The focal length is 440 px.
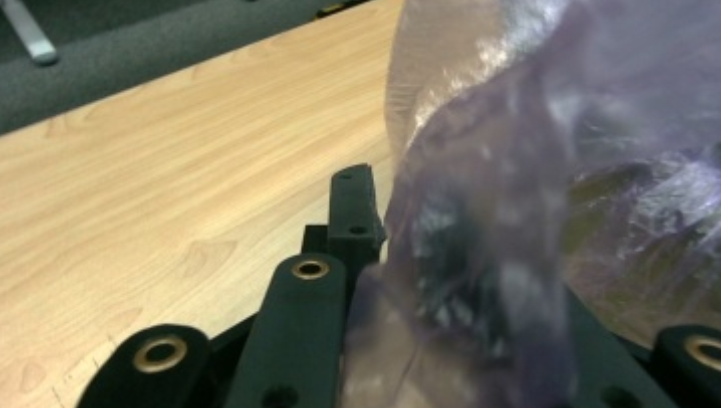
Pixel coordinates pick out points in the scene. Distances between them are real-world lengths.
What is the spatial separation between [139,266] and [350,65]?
10.44 inches

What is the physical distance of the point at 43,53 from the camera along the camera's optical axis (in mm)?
1314

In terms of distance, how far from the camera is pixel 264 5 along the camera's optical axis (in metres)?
1.696

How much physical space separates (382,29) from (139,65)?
1199mm

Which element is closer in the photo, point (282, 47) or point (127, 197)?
point (127, 197)

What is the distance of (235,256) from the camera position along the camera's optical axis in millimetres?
276

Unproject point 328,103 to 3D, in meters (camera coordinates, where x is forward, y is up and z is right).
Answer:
(0.381, 0.088, -0.028)

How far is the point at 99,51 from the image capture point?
4.597 ft

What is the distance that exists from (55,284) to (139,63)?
1.359 m

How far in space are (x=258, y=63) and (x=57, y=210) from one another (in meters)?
0.211

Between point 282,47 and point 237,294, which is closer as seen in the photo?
point 237,294

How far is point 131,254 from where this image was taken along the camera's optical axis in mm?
267

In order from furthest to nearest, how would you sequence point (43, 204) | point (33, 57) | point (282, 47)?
point (33, 57)
point (282, 47)
point (43, 204)

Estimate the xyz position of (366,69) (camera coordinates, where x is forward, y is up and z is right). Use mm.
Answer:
(420, 130, 6)

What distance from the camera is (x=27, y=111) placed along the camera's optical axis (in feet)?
3.947

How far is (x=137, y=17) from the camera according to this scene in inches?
60.67

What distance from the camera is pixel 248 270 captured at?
10.65 inches

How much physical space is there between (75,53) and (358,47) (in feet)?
4.450

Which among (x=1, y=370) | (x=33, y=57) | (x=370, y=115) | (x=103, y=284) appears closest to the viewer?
(x=1, y=370)

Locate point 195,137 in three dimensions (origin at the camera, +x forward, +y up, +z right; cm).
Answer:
(33.6, 5.2, -12.8)

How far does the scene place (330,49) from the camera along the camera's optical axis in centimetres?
43.3

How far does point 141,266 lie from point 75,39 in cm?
153.9

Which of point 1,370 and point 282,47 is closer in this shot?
point 1,370
